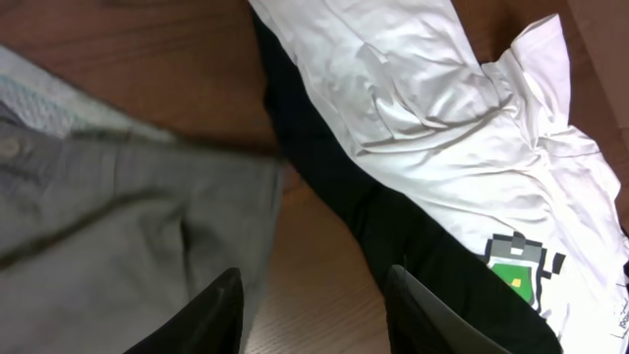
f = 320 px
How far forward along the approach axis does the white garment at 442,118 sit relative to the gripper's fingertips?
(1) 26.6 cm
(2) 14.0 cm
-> 1
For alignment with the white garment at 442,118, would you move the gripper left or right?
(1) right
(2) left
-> 1
